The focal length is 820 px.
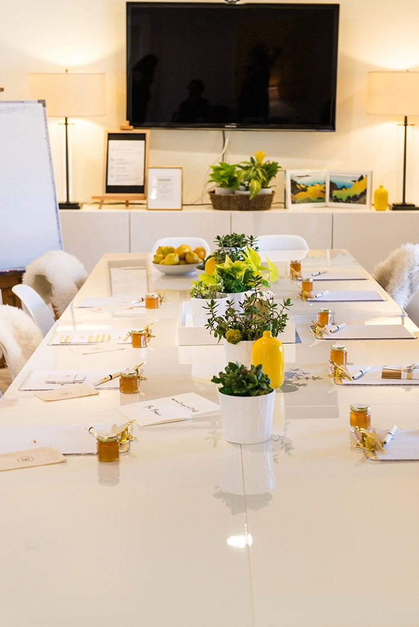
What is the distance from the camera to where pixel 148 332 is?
8.82ft

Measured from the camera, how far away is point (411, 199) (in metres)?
6.16

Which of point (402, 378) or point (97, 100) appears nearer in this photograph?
point (402, 378)

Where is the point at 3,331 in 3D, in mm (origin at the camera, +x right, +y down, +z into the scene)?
(-654, 56, 2618)

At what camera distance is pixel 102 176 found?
5939 millimetres

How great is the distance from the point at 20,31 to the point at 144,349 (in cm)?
410

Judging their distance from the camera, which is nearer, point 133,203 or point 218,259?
point 218,259

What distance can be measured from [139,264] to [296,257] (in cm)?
85

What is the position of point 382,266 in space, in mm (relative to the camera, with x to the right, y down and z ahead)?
(856, -232, 4069)

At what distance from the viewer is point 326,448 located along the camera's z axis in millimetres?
1653

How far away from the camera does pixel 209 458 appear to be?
63.2 inches

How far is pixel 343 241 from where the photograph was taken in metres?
5.73

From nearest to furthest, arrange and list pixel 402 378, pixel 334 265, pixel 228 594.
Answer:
pixel 228 594
pixel 402 378
pixel 334 265

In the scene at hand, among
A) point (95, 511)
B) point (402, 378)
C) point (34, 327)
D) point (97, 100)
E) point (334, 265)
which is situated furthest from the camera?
point (97, 100)

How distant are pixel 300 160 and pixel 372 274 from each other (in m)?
1.12

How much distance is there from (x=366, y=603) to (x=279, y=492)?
0.36 meters

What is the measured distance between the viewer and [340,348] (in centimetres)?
225

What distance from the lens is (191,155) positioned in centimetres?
607

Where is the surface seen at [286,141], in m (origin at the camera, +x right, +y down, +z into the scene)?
(0.57, -1.27, 6.09)

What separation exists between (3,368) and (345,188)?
2.75 metres

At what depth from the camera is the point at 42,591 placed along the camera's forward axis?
3.73 feet

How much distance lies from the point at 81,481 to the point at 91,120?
4.85 meters

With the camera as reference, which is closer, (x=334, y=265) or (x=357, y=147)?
(x=334, y=265)
